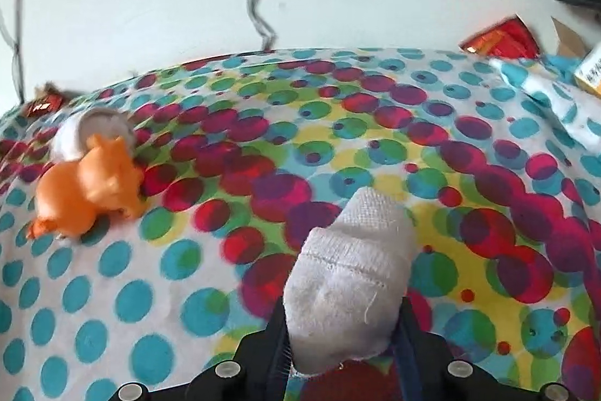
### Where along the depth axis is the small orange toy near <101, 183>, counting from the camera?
146 millimetres

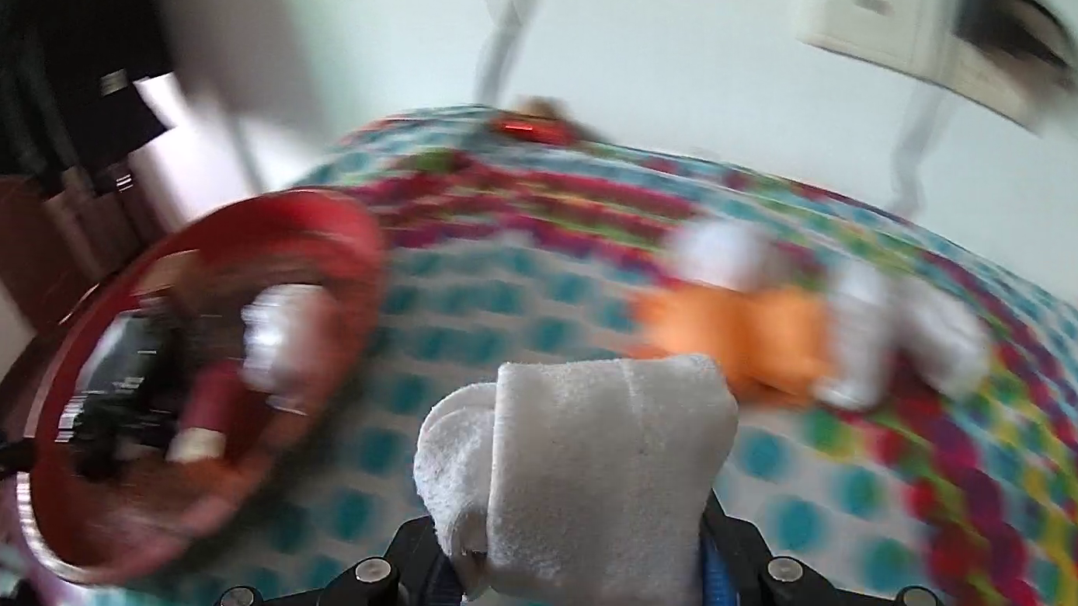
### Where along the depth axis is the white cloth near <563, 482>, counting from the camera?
89 millimetres

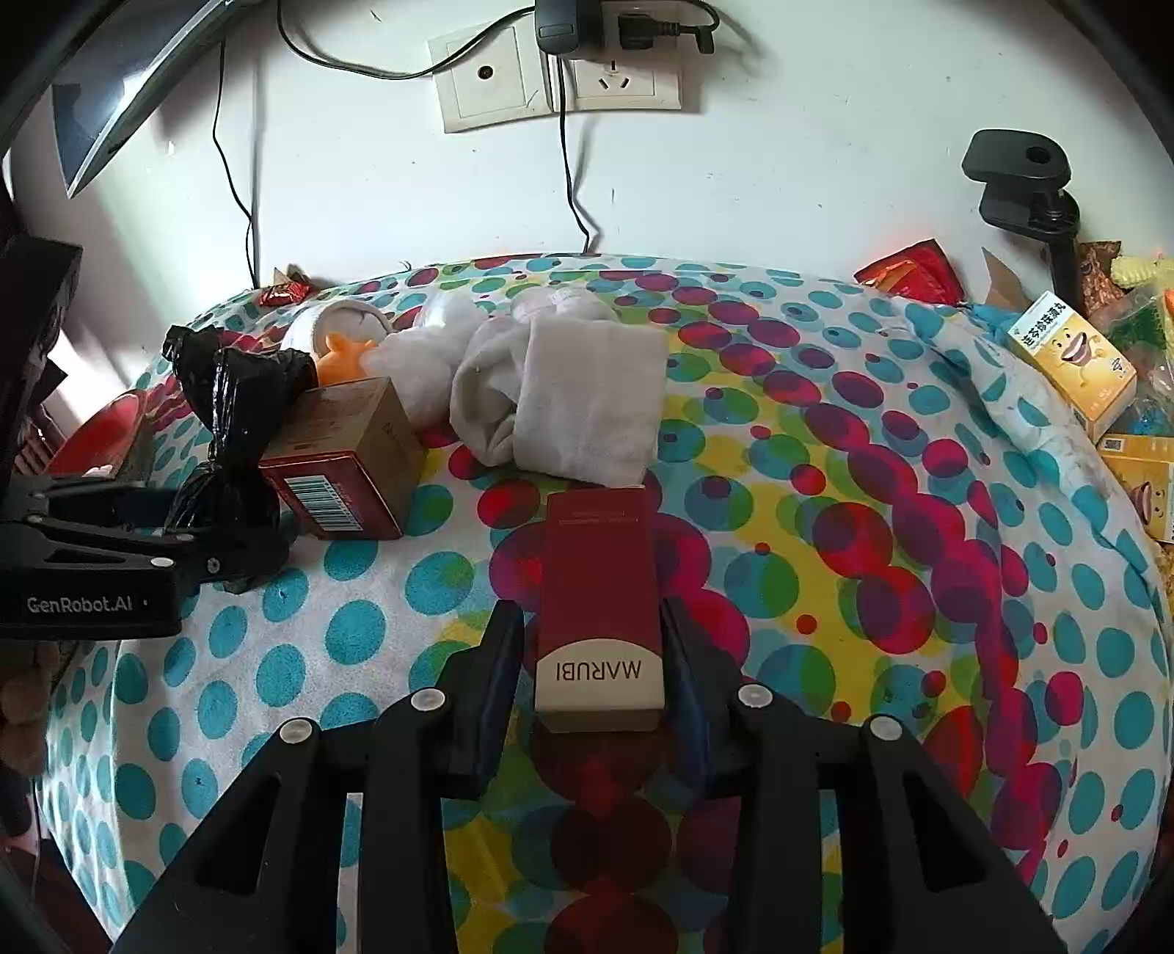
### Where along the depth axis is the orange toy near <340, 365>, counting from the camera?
165 millimetres

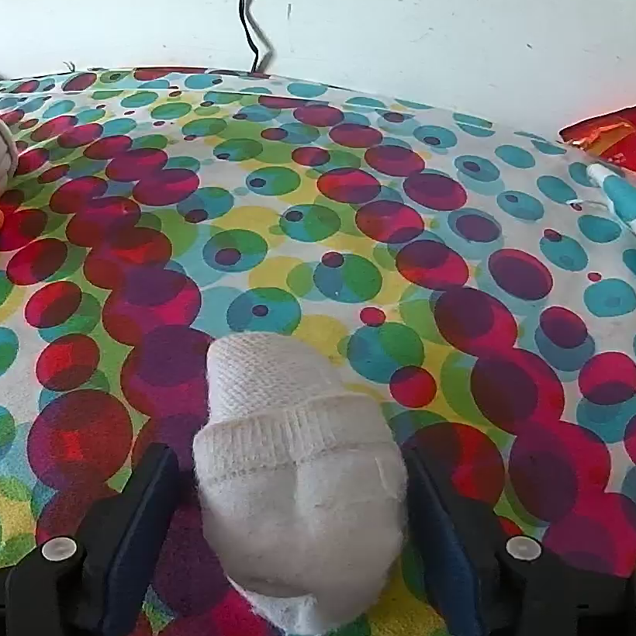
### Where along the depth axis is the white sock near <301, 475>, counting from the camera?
90 millimetres

